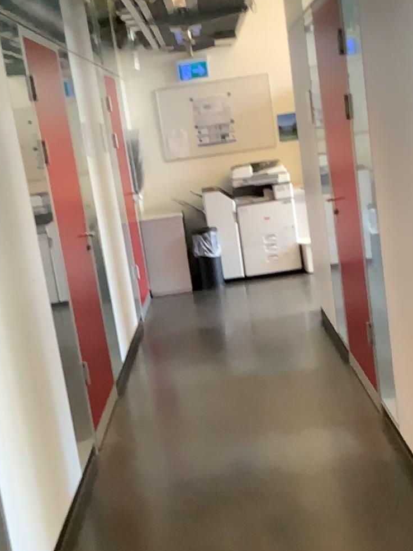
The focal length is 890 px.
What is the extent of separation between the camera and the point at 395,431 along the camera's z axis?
4.11m

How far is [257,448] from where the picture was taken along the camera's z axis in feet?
14.2

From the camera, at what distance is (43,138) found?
4452 mm

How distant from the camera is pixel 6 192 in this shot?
3425 millimetres

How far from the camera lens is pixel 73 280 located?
4.61 metres

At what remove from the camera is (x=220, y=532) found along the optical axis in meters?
3.49

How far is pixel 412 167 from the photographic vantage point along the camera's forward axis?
3.08m

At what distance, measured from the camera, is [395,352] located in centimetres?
379
